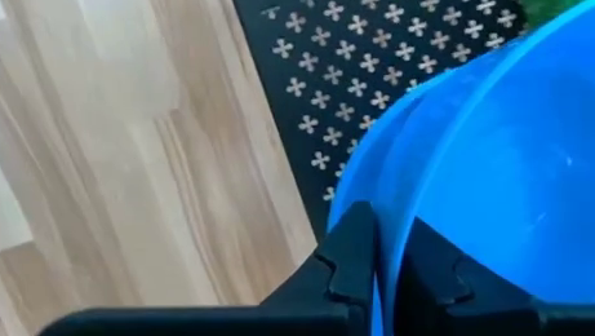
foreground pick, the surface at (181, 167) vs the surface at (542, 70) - the surface at (542, 70)
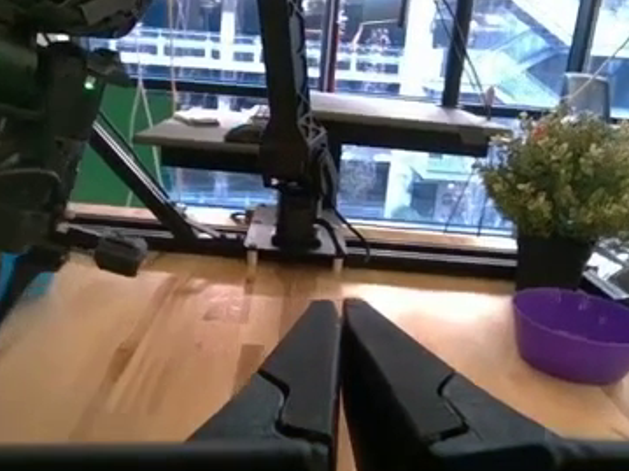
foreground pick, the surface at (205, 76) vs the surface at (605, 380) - the surface at (605, 380)
